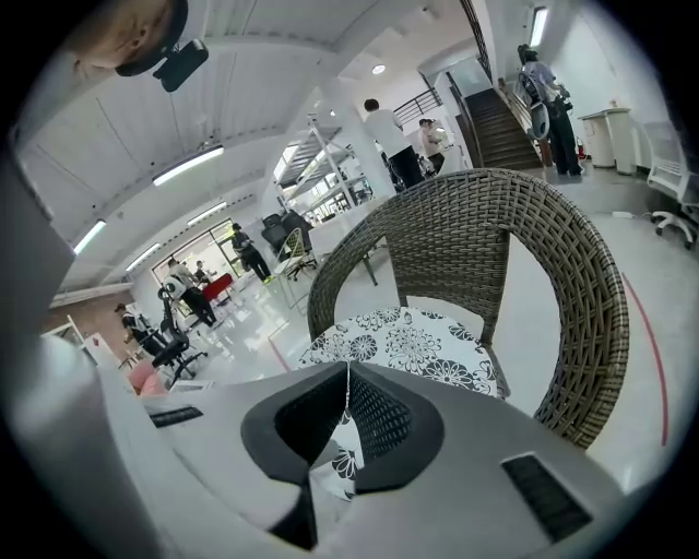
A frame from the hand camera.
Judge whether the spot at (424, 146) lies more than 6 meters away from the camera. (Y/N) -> N
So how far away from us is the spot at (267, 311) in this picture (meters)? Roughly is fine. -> approx. 2.1 meters
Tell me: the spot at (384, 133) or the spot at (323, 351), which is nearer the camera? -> the spot at (323, 351)
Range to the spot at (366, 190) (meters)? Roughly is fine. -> approx. 2.8 meters
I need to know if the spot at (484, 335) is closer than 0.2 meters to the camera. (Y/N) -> N
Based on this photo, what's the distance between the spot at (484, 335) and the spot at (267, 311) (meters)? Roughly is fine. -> approx. 2.3 meters
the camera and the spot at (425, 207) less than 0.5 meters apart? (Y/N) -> Y
